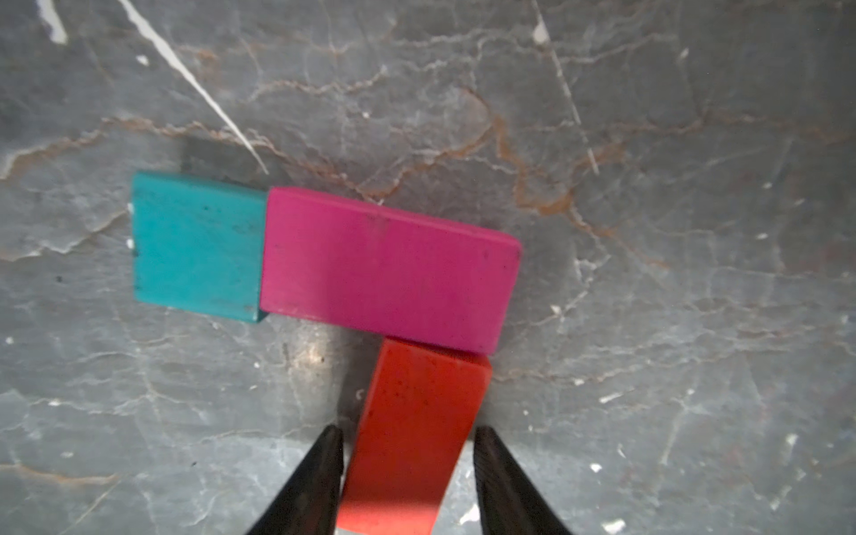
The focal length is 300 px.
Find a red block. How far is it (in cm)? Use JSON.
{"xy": [417, 430], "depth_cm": 8.1}
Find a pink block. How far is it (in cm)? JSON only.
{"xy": [389, 264], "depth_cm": 7.2}
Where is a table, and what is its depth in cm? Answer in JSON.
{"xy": [649, 324], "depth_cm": 9.2}
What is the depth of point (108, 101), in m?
0.077
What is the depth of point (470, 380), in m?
0.078
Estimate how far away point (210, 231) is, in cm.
7.0
